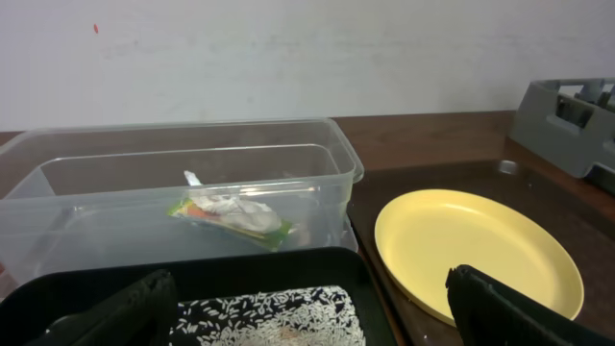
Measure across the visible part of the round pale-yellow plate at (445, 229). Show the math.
Actual size ≈ 17.4 cm
Edge pixels: (383, 259), (565, 251)
Size in pixels = √((565 - 383)² + (259 - 251)²) = 182 px
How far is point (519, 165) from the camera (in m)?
0.457
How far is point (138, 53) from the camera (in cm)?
50.3
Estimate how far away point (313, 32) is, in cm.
53.7
